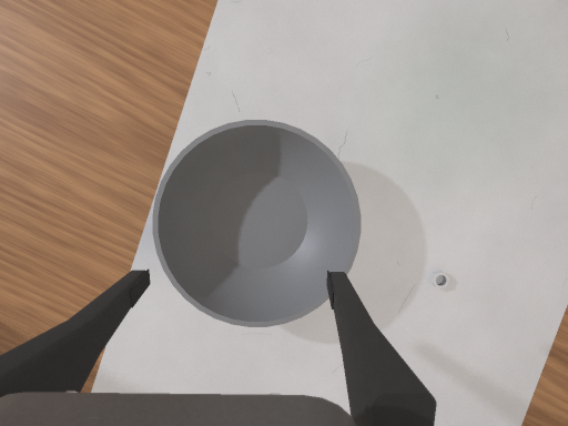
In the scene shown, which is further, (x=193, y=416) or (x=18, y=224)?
(x=18, y=224)

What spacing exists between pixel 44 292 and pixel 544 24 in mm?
352

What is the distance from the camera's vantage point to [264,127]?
0.225 meters

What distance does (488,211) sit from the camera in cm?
26.3

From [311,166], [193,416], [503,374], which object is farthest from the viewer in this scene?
[503,374]

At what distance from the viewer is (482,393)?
0.270 m

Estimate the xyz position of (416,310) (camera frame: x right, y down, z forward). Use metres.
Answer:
(0.085, 0.062, 0.266)

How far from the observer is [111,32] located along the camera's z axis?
25.2cm

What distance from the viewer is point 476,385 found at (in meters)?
0.270

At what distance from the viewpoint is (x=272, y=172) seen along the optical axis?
0.254 m

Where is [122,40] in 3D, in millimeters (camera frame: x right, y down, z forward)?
(-98, -105, 253)

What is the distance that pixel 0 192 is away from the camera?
0.842 feet

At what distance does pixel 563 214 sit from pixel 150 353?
276 millimetres

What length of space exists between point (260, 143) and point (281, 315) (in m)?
0.098

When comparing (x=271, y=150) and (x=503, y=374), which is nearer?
(x=271, y=150)

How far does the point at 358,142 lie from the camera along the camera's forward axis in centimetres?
25.9

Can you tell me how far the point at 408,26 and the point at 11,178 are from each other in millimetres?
261
